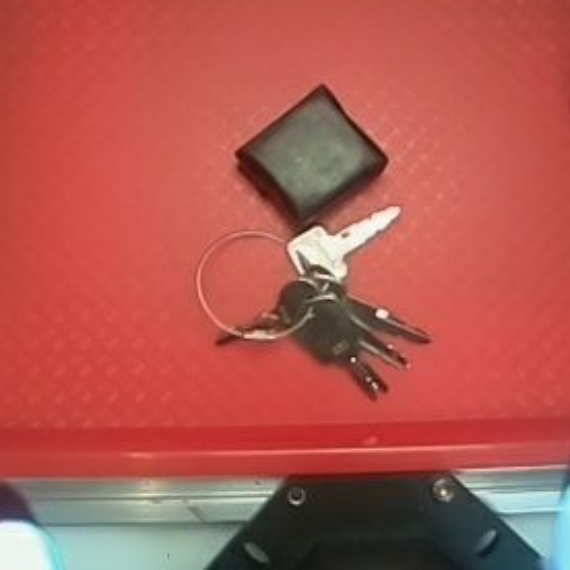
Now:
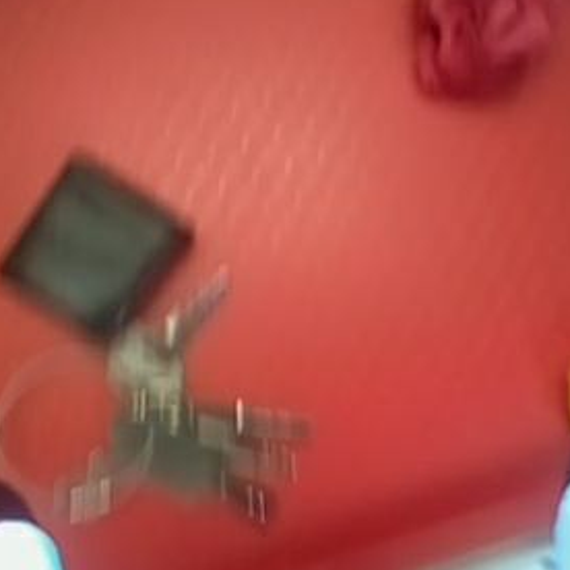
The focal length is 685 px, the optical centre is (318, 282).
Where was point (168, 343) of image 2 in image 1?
[338, 250]
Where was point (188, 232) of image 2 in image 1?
[379, 170]
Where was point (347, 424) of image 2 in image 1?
[456, 347]
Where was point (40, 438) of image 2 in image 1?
[223, 290]
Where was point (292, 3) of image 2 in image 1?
[496, 30]
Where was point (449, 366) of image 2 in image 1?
[544, 326]
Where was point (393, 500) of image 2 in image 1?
[475, 416]
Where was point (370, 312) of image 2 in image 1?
[495, 269]
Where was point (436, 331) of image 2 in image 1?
[541, 297]
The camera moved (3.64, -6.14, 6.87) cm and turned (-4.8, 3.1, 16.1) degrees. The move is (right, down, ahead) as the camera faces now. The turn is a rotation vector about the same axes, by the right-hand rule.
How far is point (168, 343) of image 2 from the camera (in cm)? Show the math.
In image 1: (338, 250)
Lens distortion: small
Without the rotation = (338, 250) rotated by (4.8, -3.1, -16.1) degrees = (284, 194)
Parallax in y = 194 − 343 = -149 px
Pixels from centre = 194 − 282 = -88 px
Depth = (focal length × move down − pixels from centre × move ahead) / parallax = (685 × (-6.14) − (-88) × 6.87) / (-149) = (-4205.9 − (-604.56)) / (-149) = -3601.34 / (-149) = 24.2 cm
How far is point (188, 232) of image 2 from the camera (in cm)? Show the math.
In image 1: (379, 170)
Lens distortion: small
Without the rotation = (379, 170) rotated by (4.8, -3.1, -16.1) degrees = (301, 104)
Parallax in y = 104 − 232 = -128 px
Pixels from centre = 104 − 282 = -178 px
Depth = (focal length × move down − pixels from centre × move ahead) / parallax = (685 × (-6.14) − (-178) × 6.87) / (-128) = (-4205.9 − (-1222.86)) / (-128) = -2983.04 / (-128) = 23.3 cm
